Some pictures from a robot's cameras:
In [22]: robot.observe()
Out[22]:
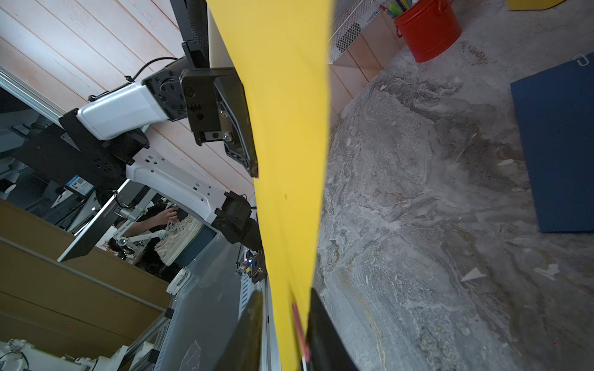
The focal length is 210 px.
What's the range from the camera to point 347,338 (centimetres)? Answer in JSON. {"estimate_cm": 26.3}
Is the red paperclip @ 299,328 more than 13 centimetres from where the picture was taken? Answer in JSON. {"estimate": false}
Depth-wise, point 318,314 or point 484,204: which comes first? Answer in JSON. {"estimate": "point 318,314"}
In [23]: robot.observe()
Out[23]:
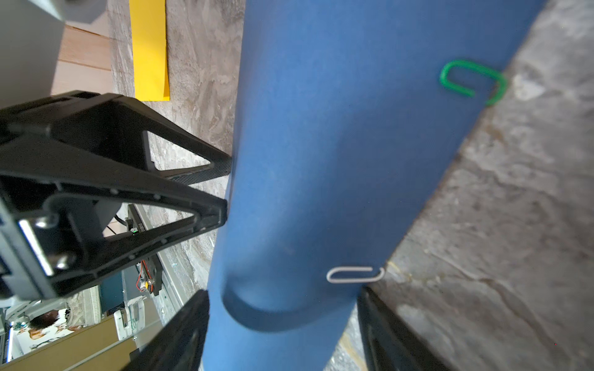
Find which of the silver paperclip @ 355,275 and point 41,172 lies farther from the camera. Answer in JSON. {"estimate": "silver paperclip @ 355,275"}
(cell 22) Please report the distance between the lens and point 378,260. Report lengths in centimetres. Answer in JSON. {"estimate_cm": 29.2}
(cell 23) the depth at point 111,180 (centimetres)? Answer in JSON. {"estimate_cm": 8.3}
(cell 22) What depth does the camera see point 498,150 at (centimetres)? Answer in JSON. {"estimate_cm": 25.1}
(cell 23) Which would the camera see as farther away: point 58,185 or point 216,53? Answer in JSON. {"estimate": "point 216,53"}
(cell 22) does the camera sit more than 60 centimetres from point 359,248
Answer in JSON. {"estimate": false}
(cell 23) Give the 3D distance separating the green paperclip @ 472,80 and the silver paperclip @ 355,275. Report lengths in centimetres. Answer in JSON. {"estimate_cm": 7.9}
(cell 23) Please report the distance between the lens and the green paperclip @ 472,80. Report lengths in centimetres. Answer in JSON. {"estimate_cm": 6.0}
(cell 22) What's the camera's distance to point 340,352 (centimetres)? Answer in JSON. {"estimate_cm": 6.1}
